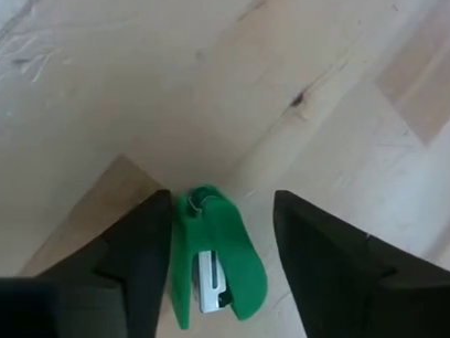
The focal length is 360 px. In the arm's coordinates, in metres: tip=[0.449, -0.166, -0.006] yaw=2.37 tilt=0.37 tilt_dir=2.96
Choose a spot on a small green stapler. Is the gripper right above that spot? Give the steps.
Small green stapler: at (216, 265)
Spot straight below the gripper: (225, 205)
Gap right in the picture ≈ -0.007 m
Gap up in the picture ≈ -0.014 m
Picture right, in the arm's axes = (cos(yaw), sin(yaw)) = (cos(2.37), sin(2.37)) = (-0.717, 0.697)
Picture up, in the arm's axes = (-sin(yaw), cos(yaw)) = (-0.697, -0.717)
Move = gap right × picture right + gap up × picture up = -0.007 × (-0.717, 0.697) + (-0.014) × (-0.697, -0.717) = (0.015, 0.005) m
Goal = tip + move = (0.449, -0.166) + (0.015, 0.005) = (0.464, -0.161) m
Length of the move = √(0.015² + 0.005²) = 0.016 m
Lined up (within 0.02 m)? 0.016 < 0.02, so yes
